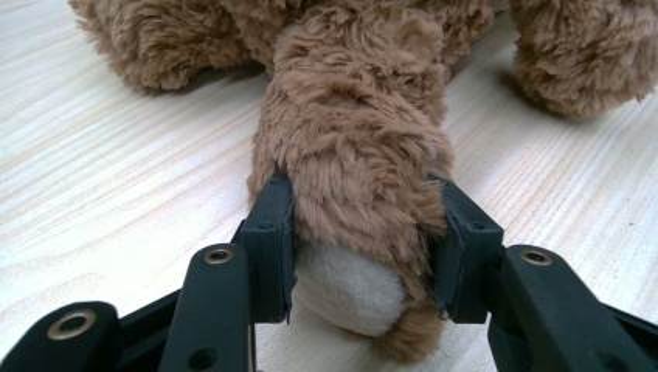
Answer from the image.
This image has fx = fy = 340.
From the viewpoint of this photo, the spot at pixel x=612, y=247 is 4.8 inches away.
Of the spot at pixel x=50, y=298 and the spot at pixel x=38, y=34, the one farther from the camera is the spot at pixel x=38, y=34.
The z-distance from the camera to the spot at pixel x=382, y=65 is 3.9 inches.
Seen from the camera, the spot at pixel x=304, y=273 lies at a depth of 3.3 inches.
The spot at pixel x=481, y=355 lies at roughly 4.0 inches from the camera.
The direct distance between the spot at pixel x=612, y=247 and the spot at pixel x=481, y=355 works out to 2.7 inches.
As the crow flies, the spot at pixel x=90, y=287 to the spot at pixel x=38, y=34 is 8.0 inches.
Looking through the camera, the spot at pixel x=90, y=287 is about 4.6 inches away.
